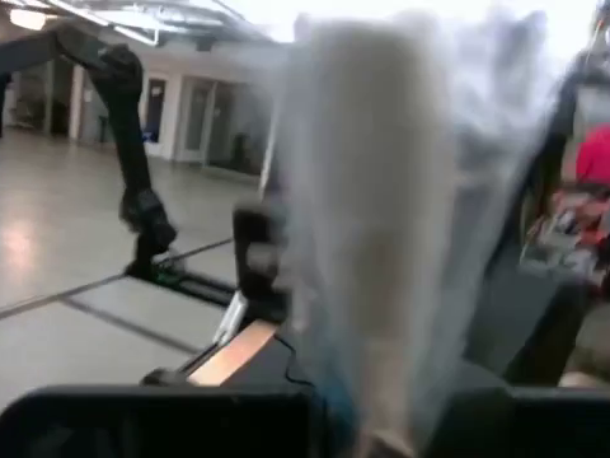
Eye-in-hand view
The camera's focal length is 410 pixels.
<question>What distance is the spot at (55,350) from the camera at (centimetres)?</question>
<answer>About 186.8 cm from the camera.</answer>
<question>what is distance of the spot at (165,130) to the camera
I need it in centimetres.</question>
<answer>The camera is 492.2 cm from the spot at (165,130).</answer>
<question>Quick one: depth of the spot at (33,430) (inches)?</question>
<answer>About 1.4 in.</answer>
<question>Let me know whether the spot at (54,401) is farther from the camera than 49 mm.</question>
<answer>no</answer>
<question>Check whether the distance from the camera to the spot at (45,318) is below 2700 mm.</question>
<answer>yes</answer>
